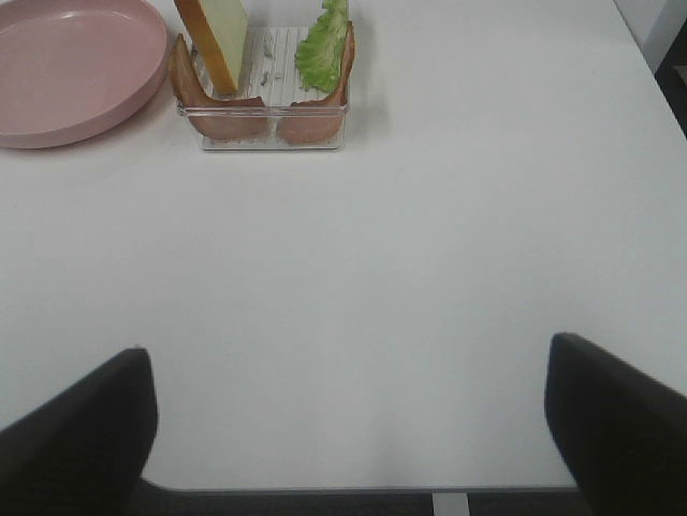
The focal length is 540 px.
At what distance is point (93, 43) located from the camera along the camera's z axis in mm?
523

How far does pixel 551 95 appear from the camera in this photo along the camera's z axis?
1.561ft

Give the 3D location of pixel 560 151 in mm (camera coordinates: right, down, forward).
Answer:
(176, -71, 438)

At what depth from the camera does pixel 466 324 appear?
35.3 cm

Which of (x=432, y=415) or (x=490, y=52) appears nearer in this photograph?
(x=432, y=415)

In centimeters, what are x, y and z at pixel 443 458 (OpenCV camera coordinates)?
(5.7, 12.4, 30.7)

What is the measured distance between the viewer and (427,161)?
0.435 m

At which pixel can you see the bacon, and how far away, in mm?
(231, 119), 415 mm

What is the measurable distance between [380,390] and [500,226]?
15.4cm

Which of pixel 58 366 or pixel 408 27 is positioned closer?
pixel 58 366

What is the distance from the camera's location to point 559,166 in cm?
42.9

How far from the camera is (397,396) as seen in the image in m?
0.327

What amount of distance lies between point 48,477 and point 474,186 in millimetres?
378

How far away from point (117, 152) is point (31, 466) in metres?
0.412

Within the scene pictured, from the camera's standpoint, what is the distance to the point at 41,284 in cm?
37.5

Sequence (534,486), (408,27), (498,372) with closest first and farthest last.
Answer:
(534,486)
(498,372)
(408,27)

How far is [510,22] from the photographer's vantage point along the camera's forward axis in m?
0.535

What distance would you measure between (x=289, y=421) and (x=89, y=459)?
0.239 m
